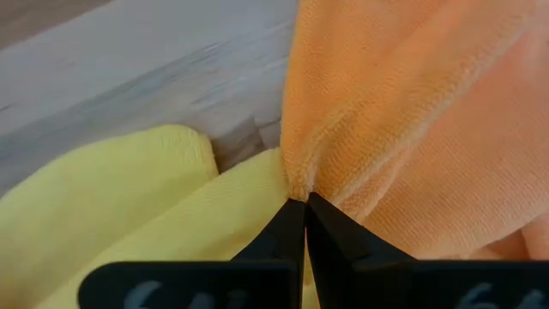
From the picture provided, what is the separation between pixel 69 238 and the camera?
0.163 metres

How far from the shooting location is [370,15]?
0.489 ft

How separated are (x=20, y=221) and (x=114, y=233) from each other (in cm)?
5.2

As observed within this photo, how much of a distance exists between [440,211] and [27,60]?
0.247 metres

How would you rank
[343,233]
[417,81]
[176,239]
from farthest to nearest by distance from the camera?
[176,239] → [417,81] → [343,233]

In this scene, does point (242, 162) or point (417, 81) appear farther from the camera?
point (242, 162)

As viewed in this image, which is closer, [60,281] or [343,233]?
[343,233]

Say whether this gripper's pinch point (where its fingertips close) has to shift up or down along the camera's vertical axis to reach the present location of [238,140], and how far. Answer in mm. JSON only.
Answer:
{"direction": "up", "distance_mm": 29}

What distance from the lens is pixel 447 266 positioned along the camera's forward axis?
0.113ft

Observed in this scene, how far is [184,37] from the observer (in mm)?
161

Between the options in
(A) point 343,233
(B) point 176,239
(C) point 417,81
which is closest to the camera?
(A) point 343,233

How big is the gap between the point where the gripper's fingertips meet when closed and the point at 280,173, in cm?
4.8

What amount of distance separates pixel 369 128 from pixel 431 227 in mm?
62

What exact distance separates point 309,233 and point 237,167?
3.08 inches

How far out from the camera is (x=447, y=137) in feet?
0.474

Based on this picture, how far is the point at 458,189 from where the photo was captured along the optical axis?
0.142m

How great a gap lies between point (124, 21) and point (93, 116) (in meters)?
0.059

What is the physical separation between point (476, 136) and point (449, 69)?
4.2 cm

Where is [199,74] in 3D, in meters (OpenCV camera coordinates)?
(-0.046, -0.049, 0.164)

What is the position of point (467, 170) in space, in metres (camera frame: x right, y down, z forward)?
(0.099, 0.007, 0.143)

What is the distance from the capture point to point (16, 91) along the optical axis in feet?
0.544

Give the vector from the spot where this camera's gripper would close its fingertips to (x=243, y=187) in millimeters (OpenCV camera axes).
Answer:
(-29, -2, 46)

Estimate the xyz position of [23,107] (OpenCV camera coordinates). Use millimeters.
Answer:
(-154, -30, 167)

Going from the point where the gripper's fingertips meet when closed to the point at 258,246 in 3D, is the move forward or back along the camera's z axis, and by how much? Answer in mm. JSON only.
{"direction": "back", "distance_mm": 45}

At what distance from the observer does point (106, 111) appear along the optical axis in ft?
0.549

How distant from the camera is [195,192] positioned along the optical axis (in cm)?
15.8

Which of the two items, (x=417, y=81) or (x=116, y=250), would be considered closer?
(x=417, y=81)
